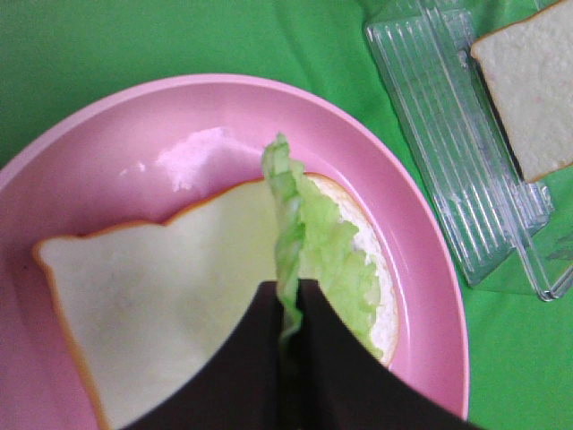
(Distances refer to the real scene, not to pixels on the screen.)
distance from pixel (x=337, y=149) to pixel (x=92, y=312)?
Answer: about 12.3 cm
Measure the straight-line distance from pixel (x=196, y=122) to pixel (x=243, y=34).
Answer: about 6.7 cm
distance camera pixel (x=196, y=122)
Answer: about 17.4 cm
